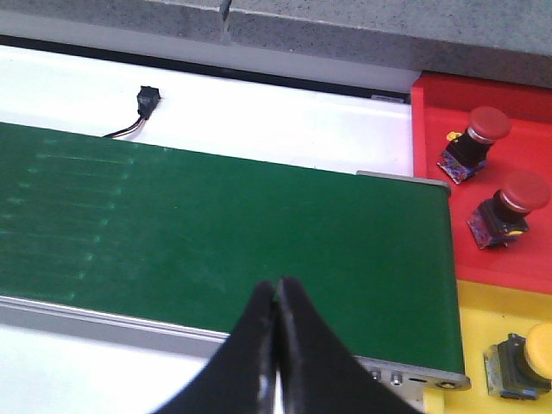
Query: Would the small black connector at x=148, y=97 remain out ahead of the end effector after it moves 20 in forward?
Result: No.
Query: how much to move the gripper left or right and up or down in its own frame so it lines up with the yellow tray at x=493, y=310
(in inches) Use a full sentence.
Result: The alignment correction needed for the yellow tray at x=493, y=310 in the tool frame is 7.2 in to the right and 5.8 in down.
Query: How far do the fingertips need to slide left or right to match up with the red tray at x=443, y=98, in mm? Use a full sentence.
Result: In the left-right direction, the red tray at x=443, y=98 is displaced from the claw by 189 mm to the right.
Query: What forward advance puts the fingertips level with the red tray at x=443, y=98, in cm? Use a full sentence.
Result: The forward offset of the red tray at x=443, y=98 from the gripper's fingertips along the gripper's pointing direction is 40.2 cm.
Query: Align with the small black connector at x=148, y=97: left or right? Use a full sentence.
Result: To bring the tool in line with the small black connector at x=148, y=97, nudge it left.
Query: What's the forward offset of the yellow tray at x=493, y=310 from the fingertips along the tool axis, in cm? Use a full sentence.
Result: The yellow tray at x=493, y=310 lies ahead of the gripper tips, along the gripper axis, by 21.0 cm.
